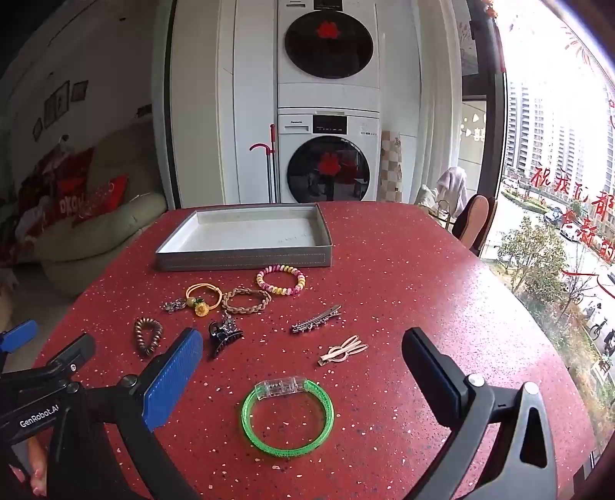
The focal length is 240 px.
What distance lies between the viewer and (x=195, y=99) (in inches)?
33.92

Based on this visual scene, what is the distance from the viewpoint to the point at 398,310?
0.29 metres

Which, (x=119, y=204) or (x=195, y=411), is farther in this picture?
(x=119, y=204)

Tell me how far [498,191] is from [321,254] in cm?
115.9

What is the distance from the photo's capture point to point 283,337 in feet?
0.84

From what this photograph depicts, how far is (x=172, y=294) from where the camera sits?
317 mm

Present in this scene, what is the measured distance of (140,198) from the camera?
3.301ft

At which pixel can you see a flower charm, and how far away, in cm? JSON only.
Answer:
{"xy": [202, 310], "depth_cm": 28.2}

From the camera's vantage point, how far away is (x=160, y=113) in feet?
2.92

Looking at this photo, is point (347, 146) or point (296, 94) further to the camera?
point (347, 146)

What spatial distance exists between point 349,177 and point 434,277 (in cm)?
114.7

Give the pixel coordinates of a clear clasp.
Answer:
[281, 386]

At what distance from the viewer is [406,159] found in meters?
1.42

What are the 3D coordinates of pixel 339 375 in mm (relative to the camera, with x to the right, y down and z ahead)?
(38, 110, 211)

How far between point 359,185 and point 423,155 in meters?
0.45

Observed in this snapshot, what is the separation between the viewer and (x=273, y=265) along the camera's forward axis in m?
0.37

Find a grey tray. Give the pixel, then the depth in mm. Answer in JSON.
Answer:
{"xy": [246, 259], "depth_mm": 360}

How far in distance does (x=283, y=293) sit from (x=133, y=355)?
21.5 cm

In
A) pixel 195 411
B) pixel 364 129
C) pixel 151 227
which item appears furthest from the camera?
pixel 364 129

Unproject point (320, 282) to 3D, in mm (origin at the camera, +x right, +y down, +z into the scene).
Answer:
(29, 28, 343)
